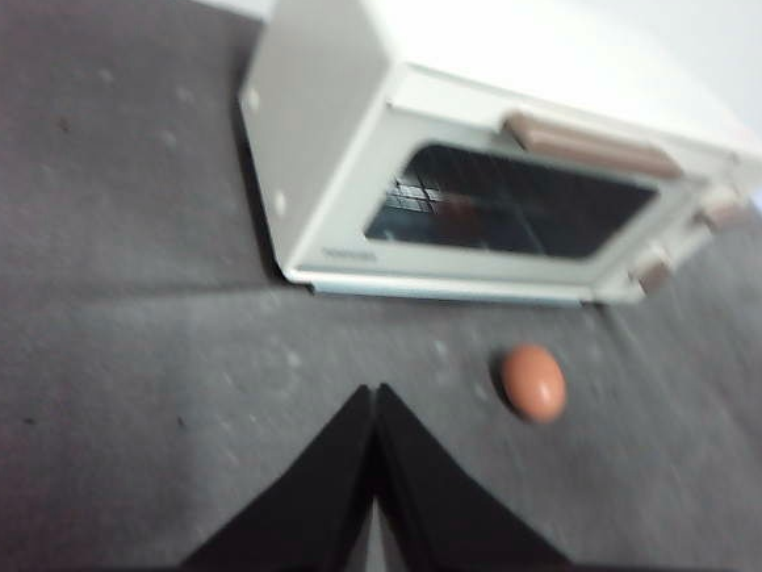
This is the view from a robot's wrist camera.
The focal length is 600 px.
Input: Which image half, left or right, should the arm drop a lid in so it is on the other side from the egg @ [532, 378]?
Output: left
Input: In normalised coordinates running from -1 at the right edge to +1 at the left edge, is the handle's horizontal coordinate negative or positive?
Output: negative
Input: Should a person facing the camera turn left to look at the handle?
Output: yes
